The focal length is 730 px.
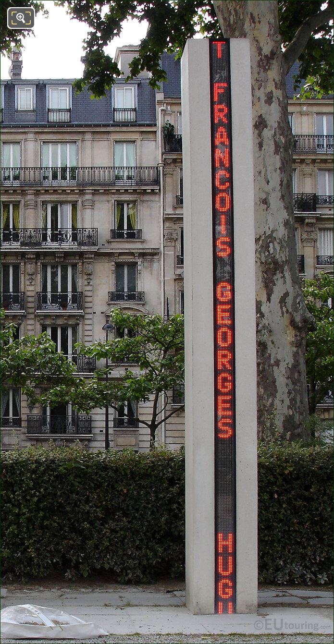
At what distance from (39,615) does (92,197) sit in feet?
116

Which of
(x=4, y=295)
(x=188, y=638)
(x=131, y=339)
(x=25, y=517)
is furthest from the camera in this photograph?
(x=4, y=295)

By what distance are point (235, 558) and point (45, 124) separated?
1442 inches

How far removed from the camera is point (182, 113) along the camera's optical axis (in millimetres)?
8312

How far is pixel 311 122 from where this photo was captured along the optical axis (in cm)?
4047

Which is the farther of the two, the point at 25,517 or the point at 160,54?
the point at 160,54

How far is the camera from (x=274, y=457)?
30.6 feet

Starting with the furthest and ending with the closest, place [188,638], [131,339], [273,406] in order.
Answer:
[131,339]
[273,406]
[188,638]

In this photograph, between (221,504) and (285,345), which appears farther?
(285,345)

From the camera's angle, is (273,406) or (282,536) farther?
(273,406)

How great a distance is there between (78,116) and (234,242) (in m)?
35.2

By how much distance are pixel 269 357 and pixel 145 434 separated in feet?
87.0

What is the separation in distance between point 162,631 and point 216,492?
1424mm

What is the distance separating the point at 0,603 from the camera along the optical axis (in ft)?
22.8

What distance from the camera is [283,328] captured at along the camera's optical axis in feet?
39.5

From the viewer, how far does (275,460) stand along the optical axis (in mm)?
9273

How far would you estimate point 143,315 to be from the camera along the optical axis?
28.7 metres

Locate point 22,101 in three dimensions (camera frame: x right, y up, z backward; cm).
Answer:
(-823, 1256, -4159)

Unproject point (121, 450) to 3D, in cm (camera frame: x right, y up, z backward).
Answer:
(-64, -180, -1027)

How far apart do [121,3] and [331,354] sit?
1367 cm

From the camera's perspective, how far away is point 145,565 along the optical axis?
9.15 m

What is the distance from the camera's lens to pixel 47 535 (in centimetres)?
898

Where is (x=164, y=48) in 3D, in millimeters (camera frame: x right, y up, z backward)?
(-55, 6204, -16578)
